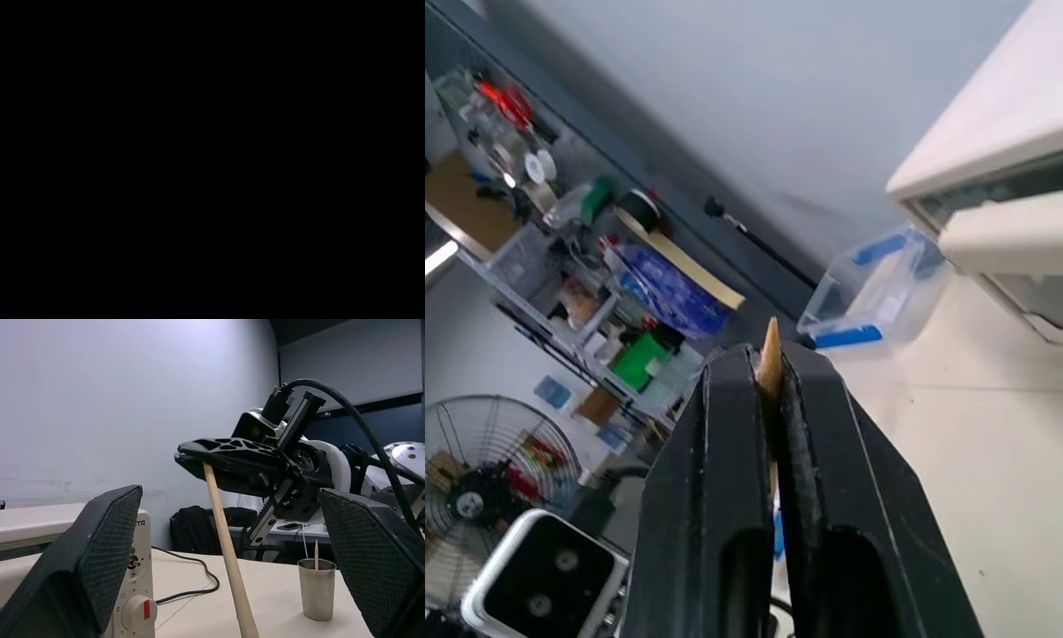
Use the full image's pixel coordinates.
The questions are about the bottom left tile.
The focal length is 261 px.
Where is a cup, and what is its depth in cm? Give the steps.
Location: (316, 590)
Endpoints: (316, 570), (316, 620)
Span in the image = 620 - 570 = 50 px
True span ≈ 8.1 cm
Depth = focal length · true span / span in the image = 261 · 8.1 / 50 = 42.3 cm
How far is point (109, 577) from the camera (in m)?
0.07
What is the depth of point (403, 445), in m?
0.27
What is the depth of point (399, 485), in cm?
16.9
